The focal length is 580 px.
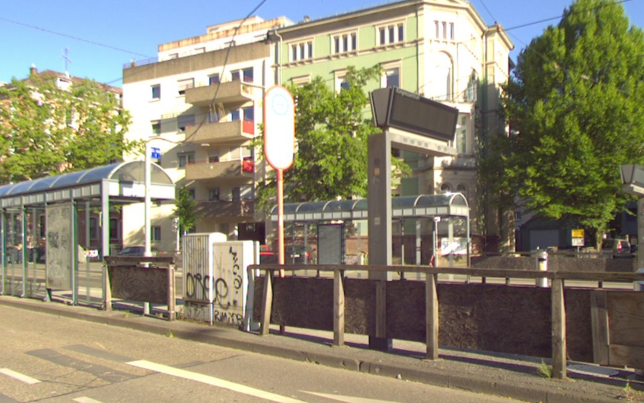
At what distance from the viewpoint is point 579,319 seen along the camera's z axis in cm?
530

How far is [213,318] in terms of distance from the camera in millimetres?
9155

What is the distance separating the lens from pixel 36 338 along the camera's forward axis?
9250 millimetres

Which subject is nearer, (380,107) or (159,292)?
(380,107)

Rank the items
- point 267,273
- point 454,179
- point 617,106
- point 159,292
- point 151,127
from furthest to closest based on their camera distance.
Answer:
point 151,127 → point 454,179 → point 617,106 → point 159,292 → point 267,273

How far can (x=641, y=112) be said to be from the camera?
93.2ft

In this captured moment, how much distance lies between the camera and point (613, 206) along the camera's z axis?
33730 millimetres

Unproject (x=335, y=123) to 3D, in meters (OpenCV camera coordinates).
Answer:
(0.80, -4.24, 32.78)

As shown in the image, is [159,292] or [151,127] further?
[151,127]

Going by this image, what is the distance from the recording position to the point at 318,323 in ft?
24.9

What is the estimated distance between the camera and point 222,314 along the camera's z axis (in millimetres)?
8868

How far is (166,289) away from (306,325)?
3.27m

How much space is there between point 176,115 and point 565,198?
29516 mm

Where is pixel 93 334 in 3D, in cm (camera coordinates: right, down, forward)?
(-371, 210, 940)

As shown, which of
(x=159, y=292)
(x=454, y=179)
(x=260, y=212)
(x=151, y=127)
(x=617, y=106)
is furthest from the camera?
(x=151, y=127)

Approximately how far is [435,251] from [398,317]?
13724 millimetres

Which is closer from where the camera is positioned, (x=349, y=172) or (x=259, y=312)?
(x=259, y=312)

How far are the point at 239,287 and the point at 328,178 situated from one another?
23.7 metres

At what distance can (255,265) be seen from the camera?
338 inches

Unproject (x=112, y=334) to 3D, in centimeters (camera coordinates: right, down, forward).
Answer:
(-338, 209, 933)

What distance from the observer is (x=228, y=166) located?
41173mm

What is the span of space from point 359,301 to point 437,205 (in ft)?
39.2

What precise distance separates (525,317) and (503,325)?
25cm
